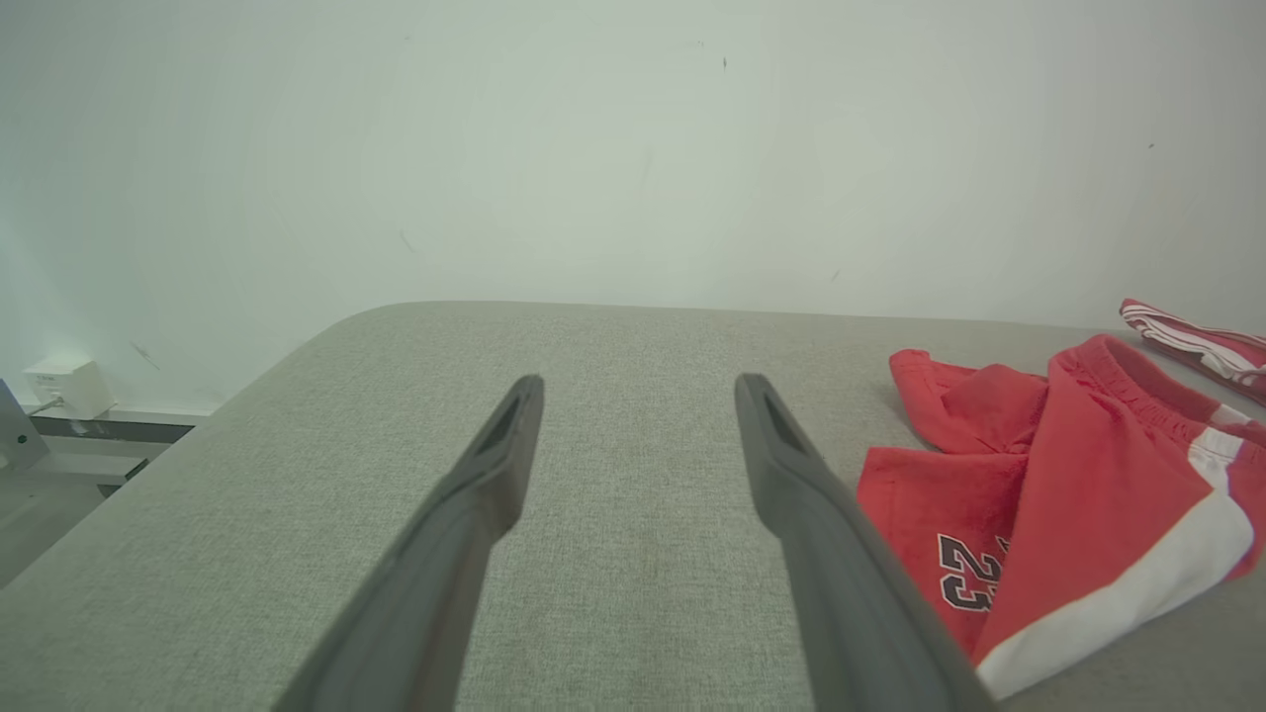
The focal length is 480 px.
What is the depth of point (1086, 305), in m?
0.68
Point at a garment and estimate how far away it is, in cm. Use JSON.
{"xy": [1079, 512], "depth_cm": 21.9}
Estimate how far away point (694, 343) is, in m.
0.41
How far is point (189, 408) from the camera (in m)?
0.75
